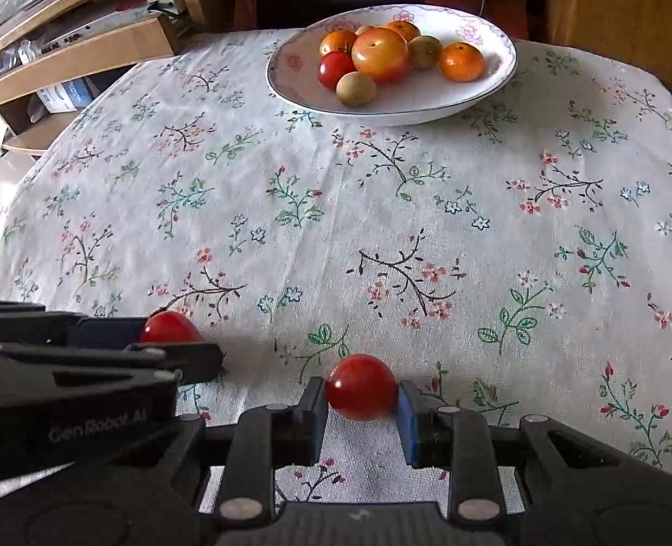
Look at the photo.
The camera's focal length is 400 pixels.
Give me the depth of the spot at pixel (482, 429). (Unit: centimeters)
About 8.2cm
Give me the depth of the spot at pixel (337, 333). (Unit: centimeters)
About 19.1cm
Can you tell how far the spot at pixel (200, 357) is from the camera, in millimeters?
About 173mm
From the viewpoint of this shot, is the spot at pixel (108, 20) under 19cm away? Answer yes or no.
No
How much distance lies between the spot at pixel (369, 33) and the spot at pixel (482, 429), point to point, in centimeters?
About 27.1cm
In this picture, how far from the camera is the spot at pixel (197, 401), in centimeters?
About 18.4cm
